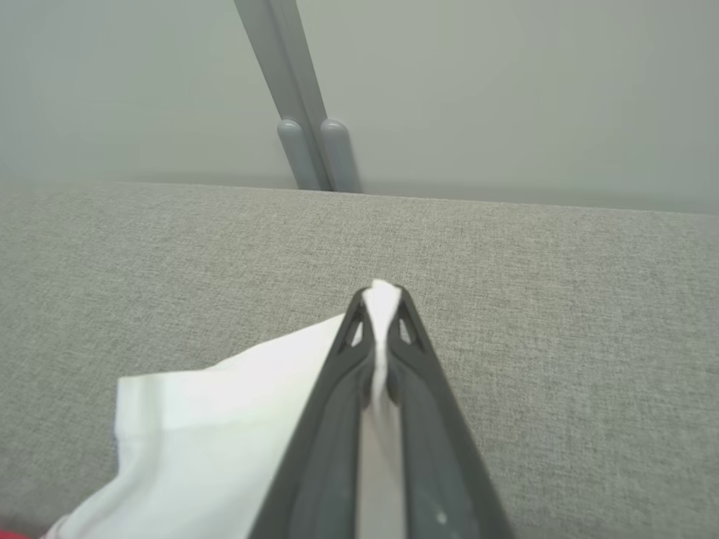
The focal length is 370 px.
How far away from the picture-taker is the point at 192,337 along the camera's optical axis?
187 millimetres

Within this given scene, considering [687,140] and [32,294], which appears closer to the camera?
[32,294]

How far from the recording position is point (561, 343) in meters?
0.157

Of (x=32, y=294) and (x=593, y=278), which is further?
(x=32, y=294)

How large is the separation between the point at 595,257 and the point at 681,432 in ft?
0.283

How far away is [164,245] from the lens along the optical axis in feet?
0.779

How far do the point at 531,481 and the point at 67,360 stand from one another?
0.730 feet

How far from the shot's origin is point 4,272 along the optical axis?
24.4 centimetres

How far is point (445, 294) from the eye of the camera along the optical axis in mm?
180

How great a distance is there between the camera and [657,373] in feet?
0.469

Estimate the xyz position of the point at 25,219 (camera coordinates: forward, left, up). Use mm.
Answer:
(284, 259, 39)

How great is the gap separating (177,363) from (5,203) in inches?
10.59

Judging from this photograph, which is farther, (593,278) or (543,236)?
(543,236)

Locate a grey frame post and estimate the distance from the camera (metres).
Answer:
[301,111], 0.513 metres

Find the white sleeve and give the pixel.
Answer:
(218, 427)

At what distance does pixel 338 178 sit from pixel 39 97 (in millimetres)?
537

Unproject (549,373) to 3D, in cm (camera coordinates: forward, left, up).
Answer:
(15.0, -7.9, -4.3)

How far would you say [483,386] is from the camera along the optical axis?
0.150m

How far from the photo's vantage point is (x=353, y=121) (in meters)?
0.503
